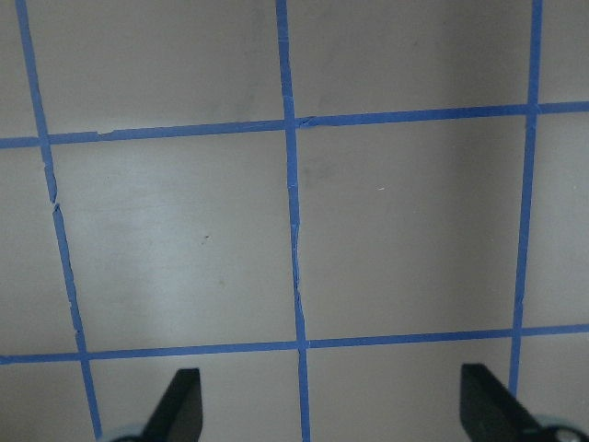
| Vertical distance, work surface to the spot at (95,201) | 0.0 centimetres |
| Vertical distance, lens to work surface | 43.1 centimetres |
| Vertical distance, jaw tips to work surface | 28.9 centimetres |
